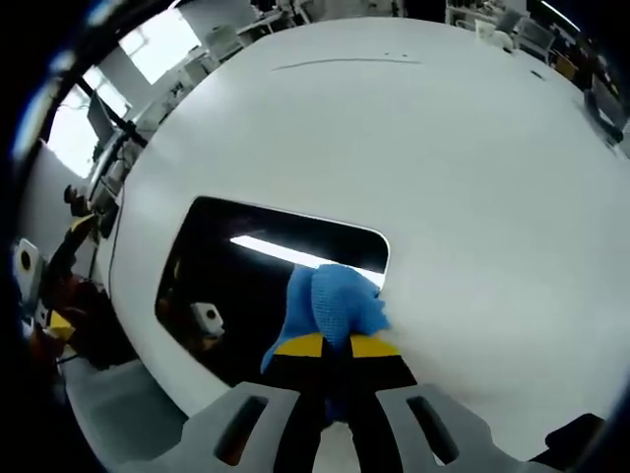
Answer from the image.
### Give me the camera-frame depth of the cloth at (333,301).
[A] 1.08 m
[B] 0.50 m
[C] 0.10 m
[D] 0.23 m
[C]

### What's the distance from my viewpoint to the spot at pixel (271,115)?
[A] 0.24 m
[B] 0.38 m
[A]

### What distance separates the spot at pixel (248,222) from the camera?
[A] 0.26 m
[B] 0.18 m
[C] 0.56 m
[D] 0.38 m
[B]

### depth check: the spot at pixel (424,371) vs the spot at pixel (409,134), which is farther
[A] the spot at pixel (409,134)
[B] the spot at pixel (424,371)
[A]

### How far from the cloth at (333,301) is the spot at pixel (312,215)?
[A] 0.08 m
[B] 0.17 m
[A]

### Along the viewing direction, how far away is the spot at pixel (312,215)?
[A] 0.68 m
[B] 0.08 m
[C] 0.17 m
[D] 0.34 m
[C]

